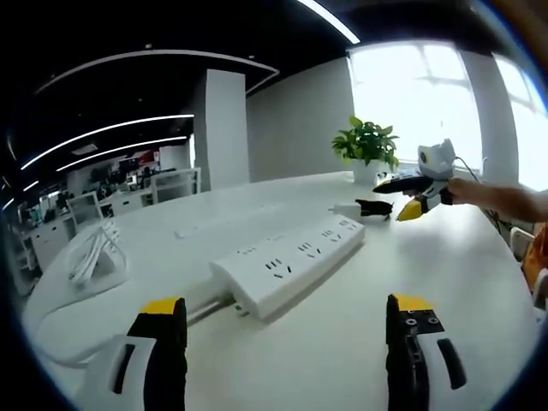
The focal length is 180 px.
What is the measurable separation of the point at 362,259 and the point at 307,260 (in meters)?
0.086

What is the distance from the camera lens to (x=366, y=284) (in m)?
0.163

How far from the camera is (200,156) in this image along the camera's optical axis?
2.524m

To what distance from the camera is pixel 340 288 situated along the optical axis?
16.4 cm

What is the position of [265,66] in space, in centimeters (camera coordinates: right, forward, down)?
(-27.5, 217.7, -238.5)

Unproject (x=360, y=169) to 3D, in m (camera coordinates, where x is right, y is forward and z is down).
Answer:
(0.395, 0.843, -0.235)

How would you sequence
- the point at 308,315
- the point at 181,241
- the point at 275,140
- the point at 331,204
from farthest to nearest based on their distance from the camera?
the point at 275,140 → the point at 331,204 → the point at 181,241 → the point at 308,315

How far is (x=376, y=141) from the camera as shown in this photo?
29.99 inches

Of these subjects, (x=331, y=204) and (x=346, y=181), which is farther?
(x=346, y=181)

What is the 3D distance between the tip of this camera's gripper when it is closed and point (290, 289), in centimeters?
3.0

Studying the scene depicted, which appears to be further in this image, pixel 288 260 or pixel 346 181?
pixel 346 181

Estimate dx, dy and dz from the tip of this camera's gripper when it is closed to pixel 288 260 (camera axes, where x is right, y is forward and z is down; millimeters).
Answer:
(8, 46, -7)

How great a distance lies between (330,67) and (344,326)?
2940mm

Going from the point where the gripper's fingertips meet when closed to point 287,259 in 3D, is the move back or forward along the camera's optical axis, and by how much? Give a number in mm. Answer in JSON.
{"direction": "forward", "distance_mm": 48}

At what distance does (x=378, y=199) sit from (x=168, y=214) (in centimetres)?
65.3

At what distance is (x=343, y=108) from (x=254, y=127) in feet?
6.073

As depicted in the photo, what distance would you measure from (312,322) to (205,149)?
2741 millimetres

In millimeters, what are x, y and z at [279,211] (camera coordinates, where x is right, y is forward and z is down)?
(-6, 440, -11)

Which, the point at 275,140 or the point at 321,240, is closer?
the point at 321,240

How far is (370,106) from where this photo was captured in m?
1.835

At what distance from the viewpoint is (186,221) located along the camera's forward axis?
408mm

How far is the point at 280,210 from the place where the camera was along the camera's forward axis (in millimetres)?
447

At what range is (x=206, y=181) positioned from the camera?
2.570m

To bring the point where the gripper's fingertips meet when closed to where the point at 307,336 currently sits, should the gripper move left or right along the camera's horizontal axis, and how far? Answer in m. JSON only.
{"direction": "right", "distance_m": 0.022}

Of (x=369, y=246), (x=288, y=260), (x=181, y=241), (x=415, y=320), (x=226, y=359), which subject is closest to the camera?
(x=415, y=320)

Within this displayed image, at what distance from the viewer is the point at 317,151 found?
8.285 ft

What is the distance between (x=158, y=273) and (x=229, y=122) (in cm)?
280.5
